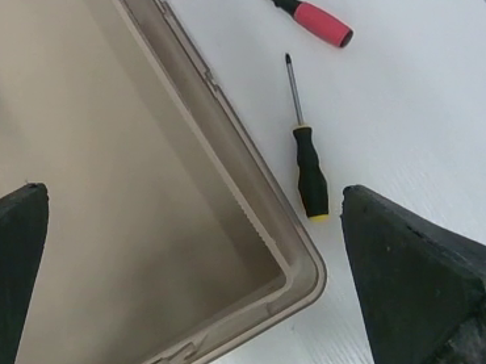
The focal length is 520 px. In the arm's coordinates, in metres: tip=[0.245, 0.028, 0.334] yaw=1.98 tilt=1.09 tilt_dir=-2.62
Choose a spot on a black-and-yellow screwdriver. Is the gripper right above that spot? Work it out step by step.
Black-and-yellow screwdriver: pixel (313, 182)
Spot straight below the gripper: (239, 216)
Error right in the image ≈ 0.035 m
Error up in the image ≈ 0.039 m
Image right, in the arm's axes = (cos(yaw), sin(yaw)) = (cos(1.98), sin(1.98)) = (-0.398, 0.917)
Image up, in the arm's axes = (-sin(yaw), cos(yaw)) = (-0.917, -0.398)
Move = error right · image right + error up · image up = 0.035 · (-0.398, 0.917) + 0.039 · (-0.917, -0.398) = (-0.050, 0.017) m
New position = tip + move = (0.245, 0.028) + (-0.050, 0.017) = (0.195, 0.045) m
Distance to move = √((-0.050)² + 0.017²) = 0.053 m
Lined up (within 0.02 m)? 0.053 ≥ 0.02, so no
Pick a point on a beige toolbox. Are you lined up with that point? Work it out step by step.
Beige toolbox: pixel (5, 47)
Spot straight below the gripper: (239, 216)
Error right in the image ≈ -0.150 m
Error up in the image ≈ 0.109 m
Image right, in the arm's axes = (cos(yaw), sin(yaw)) = (cos(1.98), sin(1.98)) = (-0.398, 0.917)
Image up, in the arm's axes = (-sin(yaw), cos(yaw)) = (-0.917, -0.398)
Move = error right · image right + error up · image up = -0.150 · (-0.398, 0.917) + 0.109 · (-0.917, -0.398) = (-0.040, -0.181) m
New position = tip + move = (0.245, 0.028) + (-0.040, -0.181) = (0.205, -0.153) m
Distance to move = √((-0.040)² + (-0.181)²) = 0.185 m
Lined up (within 0.02 m)? 0.185 ≥ 0.02, so no
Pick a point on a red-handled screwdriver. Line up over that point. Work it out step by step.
Red-handled screwdriver: pixel (318, 21)
Spot straight below the gripper: (239, 216)
Error right in the image ≈ 0.047 m
Error up in the image ≈ 0.187 m
Image right, in the arm's axes = (cos(yaw), sin(yaw)) = (cos(1.98), sin(1.98)) = (-0.398, 0.917)
Image up, in the arm's axes = (-sin(yaw), cos(yaw)) = (-0.917, -0.398)
Move = error right · image right + error up · image up = 0.047 · (-0.398, 0.917) + 0.187 · (-0.917, -0.398) = (-0.190, -0.031) m
New position = tip + move = (0.245, 0.028) + (-0.190, -0.031) = (0.055, -0.003) m
Distance to move = √((-0.190)² + (-0.031)²) = 0.193 m
Already lined up (within 0.02 m)? 0.193 ≥ 0.02, so no
